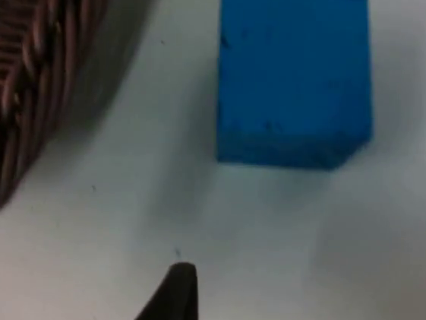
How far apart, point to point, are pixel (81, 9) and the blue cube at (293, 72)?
It's about 6.5 cm.
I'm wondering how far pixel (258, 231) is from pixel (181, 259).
Somewhere around 3.2 cm.
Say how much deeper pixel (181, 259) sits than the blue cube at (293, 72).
Looks like 3.5 cm.
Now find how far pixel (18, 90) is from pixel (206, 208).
Straight line: 8.6 cm.
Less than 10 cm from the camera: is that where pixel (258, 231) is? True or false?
false
